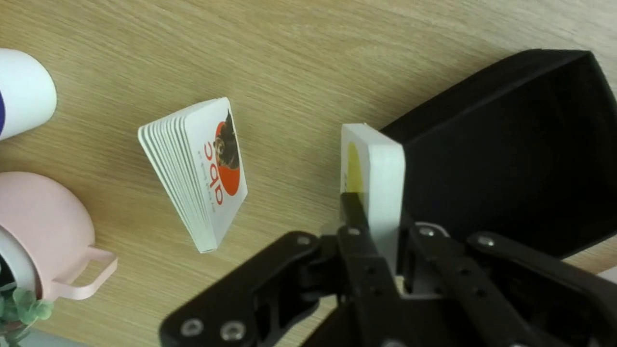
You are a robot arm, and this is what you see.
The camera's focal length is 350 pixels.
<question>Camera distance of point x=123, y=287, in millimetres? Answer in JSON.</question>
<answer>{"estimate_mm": 378}</answer>
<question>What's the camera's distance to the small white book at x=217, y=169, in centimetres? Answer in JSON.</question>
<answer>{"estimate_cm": 25.1}</answer>
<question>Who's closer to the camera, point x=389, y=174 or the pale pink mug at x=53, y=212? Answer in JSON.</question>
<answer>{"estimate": "point x=389, y=174"}</answer>
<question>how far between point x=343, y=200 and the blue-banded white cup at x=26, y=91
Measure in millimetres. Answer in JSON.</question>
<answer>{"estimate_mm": 272}</answer>
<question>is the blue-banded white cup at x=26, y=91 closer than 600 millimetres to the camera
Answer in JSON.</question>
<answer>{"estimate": true}</answer>
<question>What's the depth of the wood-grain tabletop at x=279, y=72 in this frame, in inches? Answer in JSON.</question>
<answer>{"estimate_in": 11.5}</answer>
